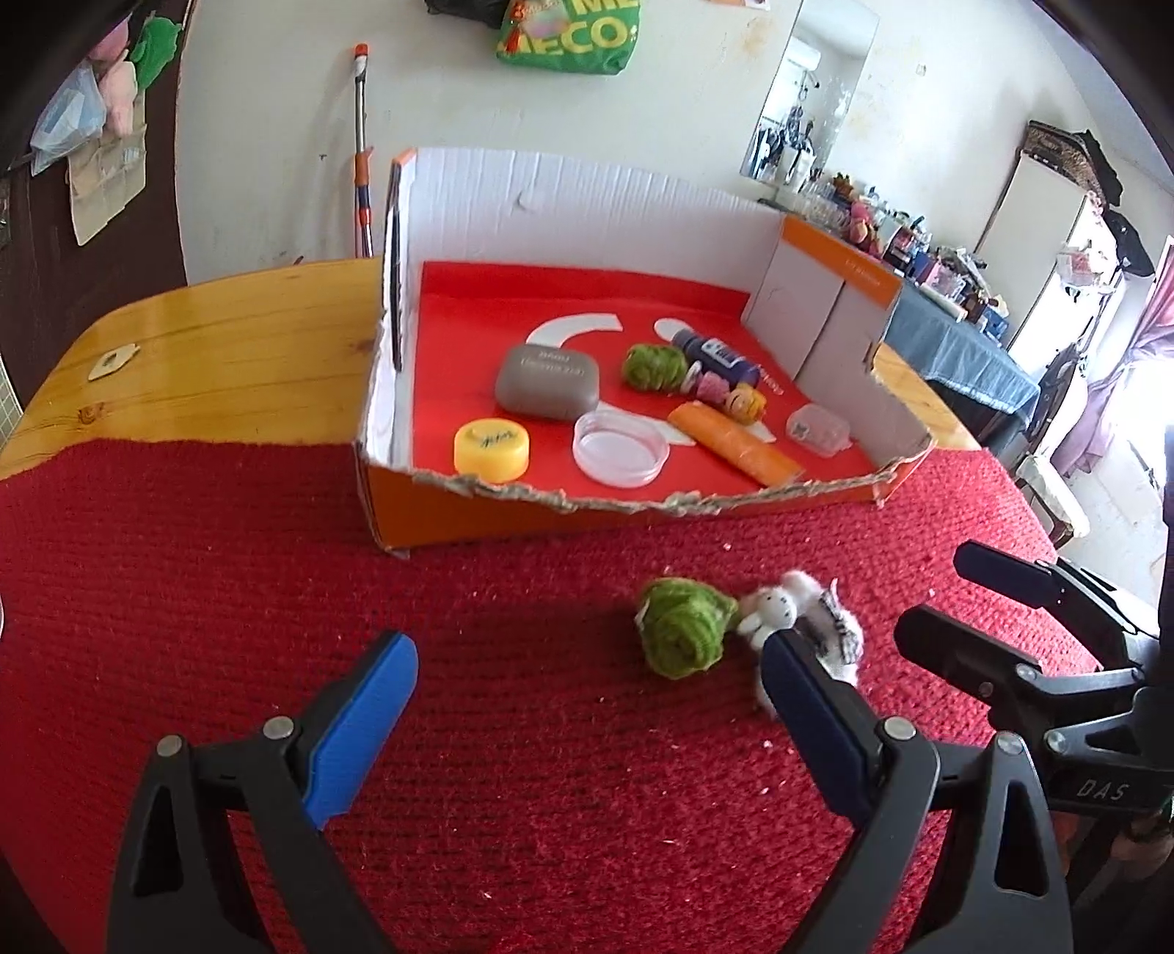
If the robot picked up the grey case seen at <547, 382> and carried it over to the white fluffy toy seen at <800, 617>, would it move up or down in the image?
=> down
left or right: which way does the white fluffy toy seen at <800, 617> go to reach the grey case seen at <547, 382>?
=> left
To get the green yarn ball seen at <683, 628> to the grey case seen at <547, 382>, which way does it have to go in the frame: down or up?
=> up
For the green yarn ball seen at <683, 628> to reach the grey case seen at <547, 382>, which depth direction relative to the camera is needed: farther or closer?
=> farther
